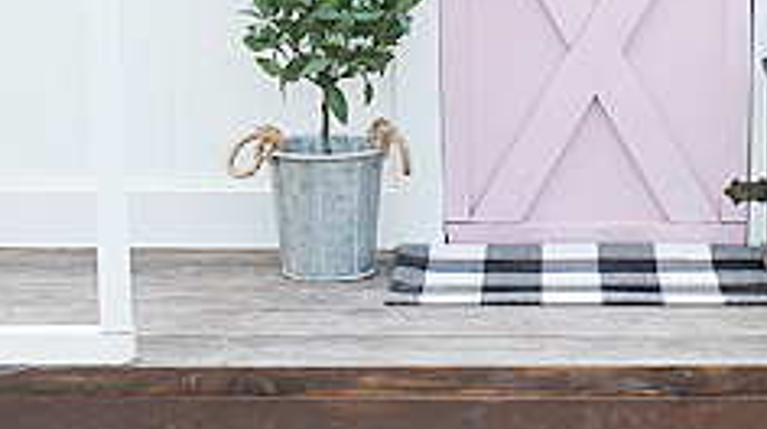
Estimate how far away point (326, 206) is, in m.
4.79
